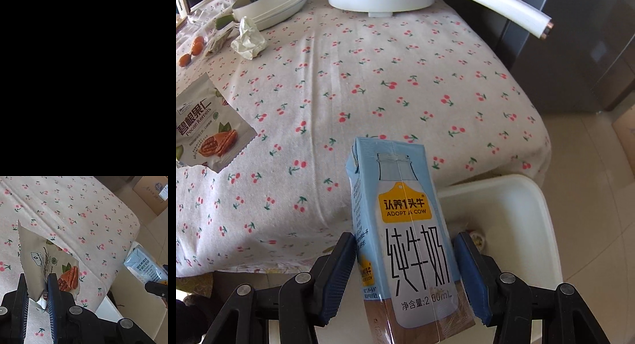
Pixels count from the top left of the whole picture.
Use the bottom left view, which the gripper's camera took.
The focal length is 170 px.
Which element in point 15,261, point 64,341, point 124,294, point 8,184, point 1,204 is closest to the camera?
point 64,341

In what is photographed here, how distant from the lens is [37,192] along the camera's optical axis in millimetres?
297

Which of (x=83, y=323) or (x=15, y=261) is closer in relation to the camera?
(x=83, y=323)

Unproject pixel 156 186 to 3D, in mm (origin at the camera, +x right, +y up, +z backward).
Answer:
(648, 569, -1197)

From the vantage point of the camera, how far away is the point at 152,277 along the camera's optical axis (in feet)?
0.822

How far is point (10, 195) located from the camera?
0.842ft

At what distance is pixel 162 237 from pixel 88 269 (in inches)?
46.38

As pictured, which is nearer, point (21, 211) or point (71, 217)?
point (21, 211)

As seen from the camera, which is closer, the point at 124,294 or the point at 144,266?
the point at 144,266

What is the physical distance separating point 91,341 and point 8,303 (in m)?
0.047

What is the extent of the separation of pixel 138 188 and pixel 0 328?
1.475 meters

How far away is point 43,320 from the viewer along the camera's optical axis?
7.69 inches

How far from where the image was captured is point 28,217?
25.7cm

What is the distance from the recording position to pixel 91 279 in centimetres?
26.1

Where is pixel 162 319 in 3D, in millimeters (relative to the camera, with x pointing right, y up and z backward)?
(229, -167, -407)

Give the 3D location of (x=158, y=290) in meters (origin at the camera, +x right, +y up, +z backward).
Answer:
(0.116, -0.048, -0.231)

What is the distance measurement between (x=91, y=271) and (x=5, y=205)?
0.592ft

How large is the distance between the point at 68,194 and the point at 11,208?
0.141 meters

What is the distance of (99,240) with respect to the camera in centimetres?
31.5

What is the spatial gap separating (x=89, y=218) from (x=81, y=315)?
280 millimetres

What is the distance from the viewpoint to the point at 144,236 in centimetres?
107.9

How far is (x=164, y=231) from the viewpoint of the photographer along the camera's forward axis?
131.3cm

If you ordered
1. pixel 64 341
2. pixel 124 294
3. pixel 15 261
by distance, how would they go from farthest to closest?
pixel 124 294 → pixel 15 261 → pixel 64 341
